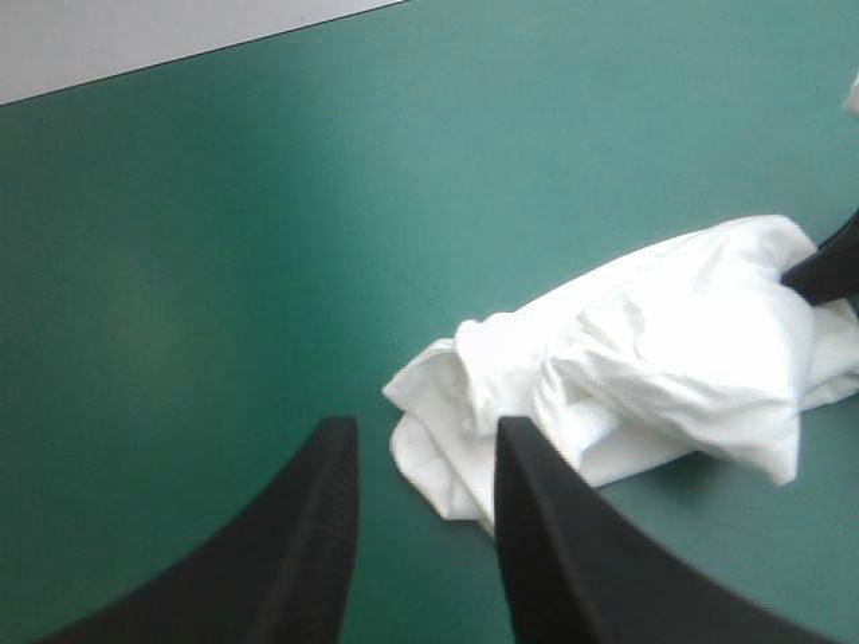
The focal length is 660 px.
Question: How much reach is still needed along the approach axis to get level with the white cloth at (678, 349)? No need to be exact.
Answer: 7 in

Question: left or right of the gripper, the white cloth at (678, 349)?
Answer: right

